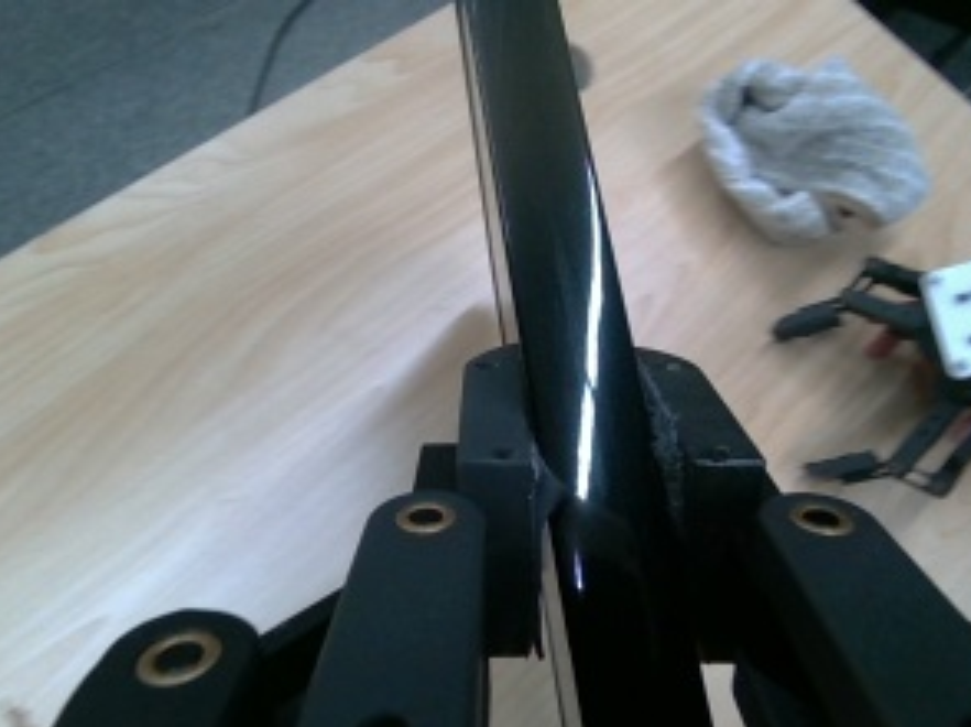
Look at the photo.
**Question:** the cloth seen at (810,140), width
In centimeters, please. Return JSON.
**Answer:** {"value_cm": 11.0}

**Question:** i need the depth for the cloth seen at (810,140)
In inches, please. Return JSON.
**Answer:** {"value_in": 17.0}

